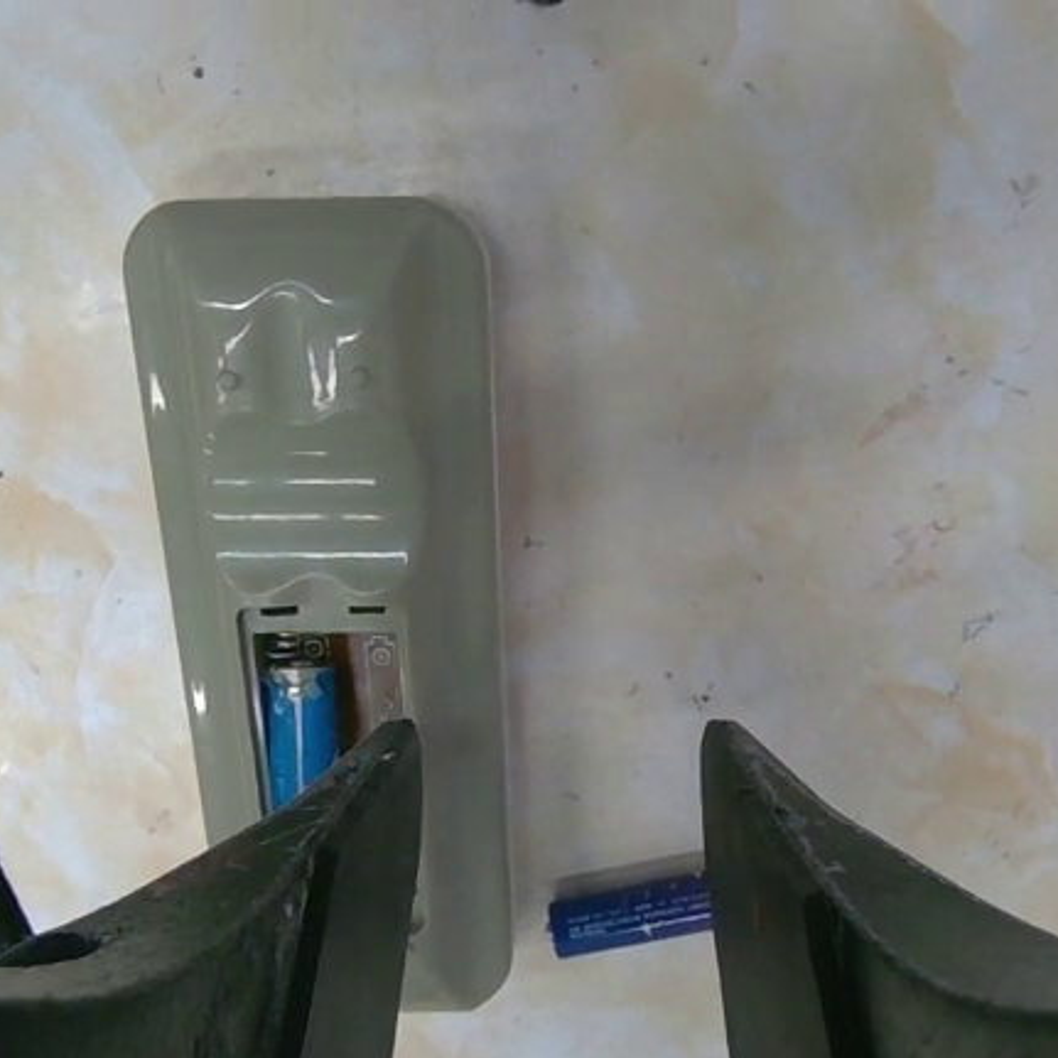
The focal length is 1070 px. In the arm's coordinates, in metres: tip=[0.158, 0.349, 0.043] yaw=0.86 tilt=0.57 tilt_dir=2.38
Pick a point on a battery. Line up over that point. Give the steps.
Battery: pixel (303, 725)
Where the gripper would land: (558, 664)
Gap right in the picture ~ -0.038 m
Gap up in the picture ~ -0.003 m
Picture right, in the arm's axes = (cos(yaw), sin(yaw)) = (cos(0.86), sin(0.86)) = (0.652, 0.758)
Picture up, in the arm's axes = (-sin(yaw), cos(yaw)) = (-0.758, 0.652)
Move = gap right * picture right + gap up * picture up = -0.038 * (0.652, 0.758) + (-0.003) * (-0.758, 0.652) = (-0.023, -0.031) m
Goal = tip + move = (0.158, 0.349) + (-0.023, -0.031) = (0.135, 0.318) m
Distance to move = sqrt((-0.023)**2 + (-0.031)**2) = 0.039 m
Already lined up (within 0.02 m)? 0.039 >= 0.02, so no
